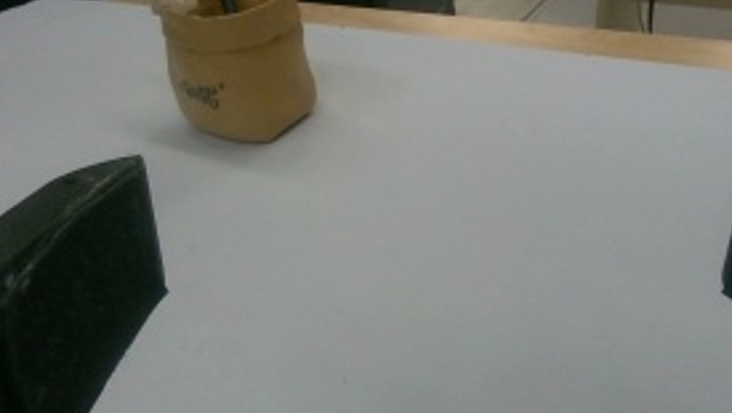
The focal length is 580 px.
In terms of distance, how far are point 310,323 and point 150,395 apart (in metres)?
0.060

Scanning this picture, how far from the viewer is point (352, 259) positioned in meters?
0.250

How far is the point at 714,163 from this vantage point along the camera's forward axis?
10.52 inches

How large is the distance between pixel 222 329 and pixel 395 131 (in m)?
0.157

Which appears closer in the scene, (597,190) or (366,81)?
(597,190)

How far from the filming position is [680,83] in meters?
0.336

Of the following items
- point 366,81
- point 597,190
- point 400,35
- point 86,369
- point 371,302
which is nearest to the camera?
point 86,369

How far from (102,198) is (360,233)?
0.189m

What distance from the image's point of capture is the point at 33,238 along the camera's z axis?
0.068 metres

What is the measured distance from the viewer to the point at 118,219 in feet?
0.268

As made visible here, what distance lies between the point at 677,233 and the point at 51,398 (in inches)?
9.23

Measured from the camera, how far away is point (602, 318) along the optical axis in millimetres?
205

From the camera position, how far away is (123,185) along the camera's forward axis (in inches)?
3.29

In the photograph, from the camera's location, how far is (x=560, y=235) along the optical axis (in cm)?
24.4

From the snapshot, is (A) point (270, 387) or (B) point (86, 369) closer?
(B) point (86, 369)

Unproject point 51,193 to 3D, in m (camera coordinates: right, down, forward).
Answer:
(-0.042, -0.002, 0.079)

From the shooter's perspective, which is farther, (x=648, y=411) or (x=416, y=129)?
(x=416, y=129)

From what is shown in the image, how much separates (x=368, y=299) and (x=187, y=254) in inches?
3.59

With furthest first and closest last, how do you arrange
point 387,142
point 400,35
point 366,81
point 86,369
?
point 400,35 > point 366,81 > point 387,142 > point 86,369

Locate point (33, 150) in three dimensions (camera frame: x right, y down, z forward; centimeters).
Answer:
(-20.6, -3.5, 37.0)

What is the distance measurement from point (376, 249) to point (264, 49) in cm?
13.1

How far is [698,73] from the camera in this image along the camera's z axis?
34.3 cm

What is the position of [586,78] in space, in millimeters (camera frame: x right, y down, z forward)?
(140, -81, 357)
